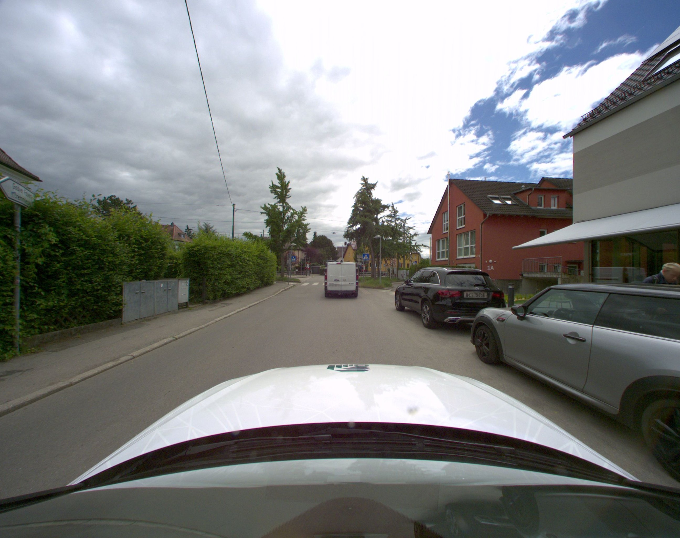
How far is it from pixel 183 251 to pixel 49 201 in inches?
248

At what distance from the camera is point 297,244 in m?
32.1

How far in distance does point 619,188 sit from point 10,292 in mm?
16055

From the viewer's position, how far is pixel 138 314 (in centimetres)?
724

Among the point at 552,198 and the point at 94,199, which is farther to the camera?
the point at 552,198

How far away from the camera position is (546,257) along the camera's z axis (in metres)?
20.1

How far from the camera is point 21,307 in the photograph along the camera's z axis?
4507 millimetres

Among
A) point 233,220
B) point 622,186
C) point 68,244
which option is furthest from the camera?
point 233,220

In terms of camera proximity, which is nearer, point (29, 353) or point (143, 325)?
point (29, 353)

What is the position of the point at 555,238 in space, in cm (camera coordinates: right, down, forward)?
(685, -93, 827)

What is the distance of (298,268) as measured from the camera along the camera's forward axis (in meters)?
67.0

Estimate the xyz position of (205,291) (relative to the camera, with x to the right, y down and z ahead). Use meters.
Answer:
(-6.08, 1.05, 11.14)

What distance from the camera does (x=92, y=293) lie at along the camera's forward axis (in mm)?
6044

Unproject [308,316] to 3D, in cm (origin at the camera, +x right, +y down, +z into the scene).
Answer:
(-116, 155, 819)

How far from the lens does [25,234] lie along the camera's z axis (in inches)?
178

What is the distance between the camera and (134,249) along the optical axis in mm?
7389

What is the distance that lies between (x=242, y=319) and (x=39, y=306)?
14.3 feet

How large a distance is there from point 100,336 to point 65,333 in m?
0.54

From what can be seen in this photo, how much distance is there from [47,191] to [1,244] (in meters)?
1.64

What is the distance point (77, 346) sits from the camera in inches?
197

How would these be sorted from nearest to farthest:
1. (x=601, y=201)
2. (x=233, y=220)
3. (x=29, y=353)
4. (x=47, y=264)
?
(x=29, y=353) < (x=47, y=264) < (x=601, y=201) < (x=233, y=220)

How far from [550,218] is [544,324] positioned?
883 inches

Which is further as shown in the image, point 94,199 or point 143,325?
point 143,325
